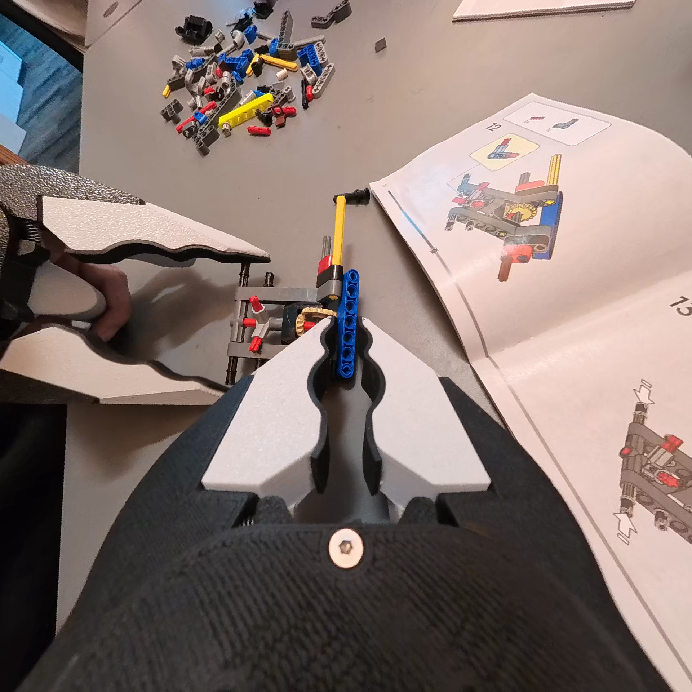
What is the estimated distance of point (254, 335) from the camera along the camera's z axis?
0.16 meters

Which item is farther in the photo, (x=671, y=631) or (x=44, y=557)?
(x=44, y=557)

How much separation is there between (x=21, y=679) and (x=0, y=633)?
2.8 centimetres

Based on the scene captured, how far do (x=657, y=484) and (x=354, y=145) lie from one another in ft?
0.79

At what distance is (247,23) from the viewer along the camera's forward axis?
0.31m

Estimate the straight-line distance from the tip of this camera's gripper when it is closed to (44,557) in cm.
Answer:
24.3

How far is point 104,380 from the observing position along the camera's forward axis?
0.455 ft

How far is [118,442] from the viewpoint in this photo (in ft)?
0.64

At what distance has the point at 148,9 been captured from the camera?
1.422ft

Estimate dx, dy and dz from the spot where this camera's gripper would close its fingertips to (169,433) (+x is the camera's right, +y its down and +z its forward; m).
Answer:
(-0.111, 0.069, 0.030)

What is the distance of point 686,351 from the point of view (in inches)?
4.22

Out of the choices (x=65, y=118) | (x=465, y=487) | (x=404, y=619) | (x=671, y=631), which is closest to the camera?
(x=404, y=619)

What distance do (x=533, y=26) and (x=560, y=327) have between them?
7.95 inches

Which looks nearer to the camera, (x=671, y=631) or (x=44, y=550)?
(x=671, y=631)

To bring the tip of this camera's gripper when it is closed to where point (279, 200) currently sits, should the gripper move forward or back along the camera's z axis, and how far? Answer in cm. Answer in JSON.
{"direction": "forward", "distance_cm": 6.2}

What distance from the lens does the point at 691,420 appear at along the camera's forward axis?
10.3 cm

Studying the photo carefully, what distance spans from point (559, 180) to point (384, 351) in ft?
0.36

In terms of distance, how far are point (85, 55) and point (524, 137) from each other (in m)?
0.71

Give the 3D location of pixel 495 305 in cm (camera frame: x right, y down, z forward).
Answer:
(6.4, -1.8, 12.4)

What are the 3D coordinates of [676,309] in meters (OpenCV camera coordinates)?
(0.127, -0.014, 0.112)

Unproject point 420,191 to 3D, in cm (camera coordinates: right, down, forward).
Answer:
(4.1, -8.6, 16.2)

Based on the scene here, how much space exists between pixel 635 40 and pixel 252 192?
24.3cm

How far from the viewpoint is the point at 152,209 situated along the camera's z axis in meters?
0.15

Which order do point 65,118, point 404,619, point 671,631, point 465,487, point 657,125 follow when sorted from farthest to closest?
point 65,118 → point 657,125 → point 671,631 → point 465,487 → point 404,619

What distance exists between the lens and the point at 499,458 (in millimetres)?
69

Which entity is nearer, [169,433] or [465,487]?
[465,487]

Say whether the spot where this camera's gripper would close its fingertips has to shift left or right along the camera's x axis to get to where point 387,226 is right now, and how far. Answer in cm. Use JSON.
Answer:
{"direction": "right", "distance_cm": 2.5}
